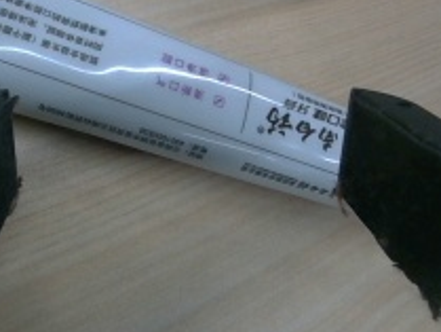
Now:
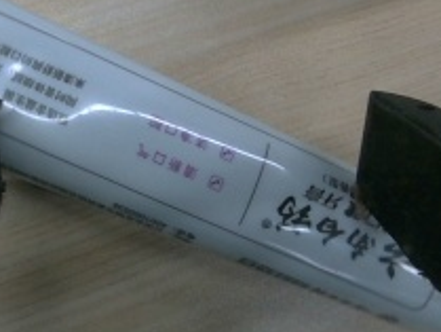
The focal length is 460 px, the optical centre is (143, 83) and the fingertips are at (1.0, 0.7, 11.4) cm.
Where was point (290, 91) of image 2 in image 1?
[253, 60]
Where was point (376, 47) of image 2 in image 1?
[310, 31]
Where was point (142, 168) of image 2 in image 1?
[161, 94]
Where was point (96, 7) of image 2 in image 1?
out of view
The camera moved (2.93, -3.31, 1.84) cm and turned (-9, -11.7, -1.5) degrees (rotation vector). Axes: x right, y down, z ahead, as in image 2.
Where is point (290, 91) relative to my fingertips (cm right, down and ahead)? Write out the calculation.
Same point in image 1: (253, 60)
Lens distortion: small
With the camera's turn undone = (253, 60) rotated by (9, 11.7, 1.5) degrees = (364, -14)
Shift in y = -14 − 91 = -105 px
Pixels from centre = -14 − 83 = -97 px
Depth = (focal length × move down − pixels from centre × move ahead) / shift = (460 × (-3.31) − (-97) × 1.84) / (-105) = (-1522.6 − (-178.48)) / (-105) = -1344.12 / (-105) = 12.8 cm
Right of the camera = (x − centre x) × depth / focal length = (290 − 143) × 12.8 / 460 = 4.1 cm
Down from the camera = (y − centre y) × depth / focal length = (91 − 83) × 12.8 / 460 = 0.2 cm
Offset = (right, down, depth) − fingertips = (4.1, 0.2, 12.8) − (1.0, 0.7, 11.4) = (3.1, -0.5, 1.4) cm
Would closing now pinch that exact spot? no
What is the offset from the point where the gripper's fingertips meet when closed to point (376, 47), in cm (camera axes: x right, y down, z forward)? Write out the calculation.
Same point in image 1: (310, 31)
Lens distortion: small
With the camera's turn undone = (310, 31) rotated by (9, 11.7, 1.5) degrees = (437, -48)
Shift in y = -48 − 47 = -95 px
Pixels from centre = -48 − 83 = -131 px
Depth = (focal length × move down − pixels from centre × move ahead) / shift = (460 × (-3.31) − (-131) × 1.84) / (-95) = (-1522.6 − (-241.04)) / (-95) = -1281.56 / (-95) = 13.5 cm
Right of the camera = (x − centre x) × depth / focal length = (376 − 143) × 13.5 / 460 = 6.8 cm
Down from the camera = (y − centre y) × depth / focal length = (47 − 83) × 13.5 / 460 = -1.1 cm
Offset = (right, down, depth) − fingertips = (6.8, -1.1, 13.5) − (1.0, 0.7, 11.4) = (5.8, -1.8, 2.1) cm
Would closing now pinch that exact spot? no
